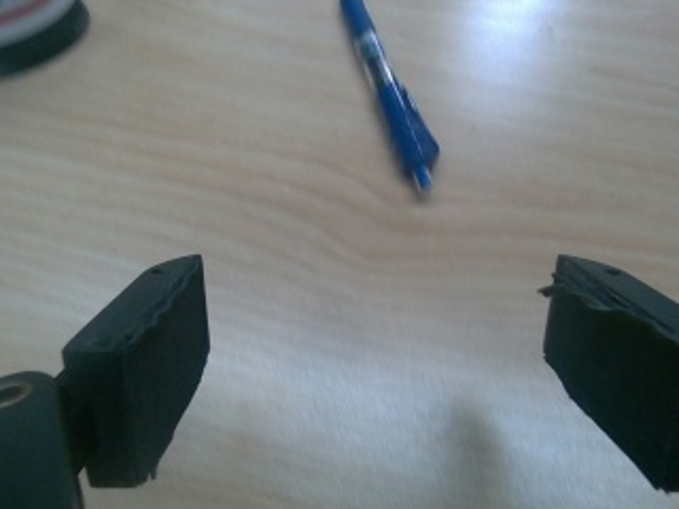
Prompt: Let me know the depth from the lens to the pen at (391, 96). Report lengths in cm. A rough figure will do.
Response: 19 centimeters.

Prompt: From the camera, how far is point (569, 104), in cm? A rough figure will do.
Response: 20 centimeters.

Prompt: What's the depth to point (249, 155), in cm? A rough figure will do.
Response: 18 centimeters.

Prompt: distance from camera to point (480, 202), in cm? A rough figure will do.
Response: 17 centimeters.

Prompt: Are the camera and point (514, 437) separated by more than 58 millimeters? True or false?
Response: True.

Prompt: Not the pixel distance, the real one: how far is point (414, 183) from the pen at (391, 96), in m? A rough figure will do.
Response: 0.04 meters.

